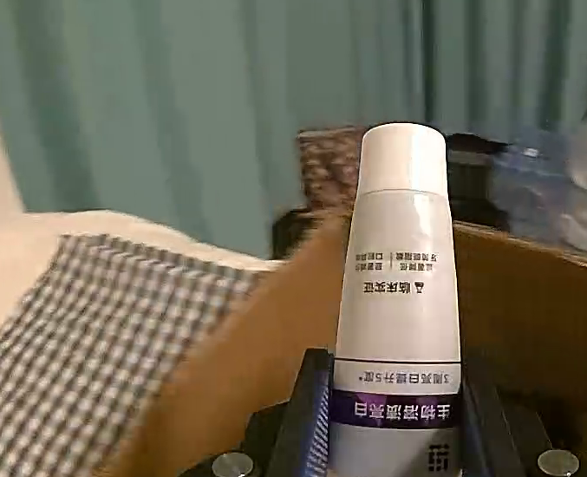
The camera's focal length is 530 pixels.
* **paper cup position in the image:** paper cup not found
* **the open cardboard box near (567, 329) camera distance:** 294 millimetres
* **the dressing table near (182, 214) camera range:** not visible
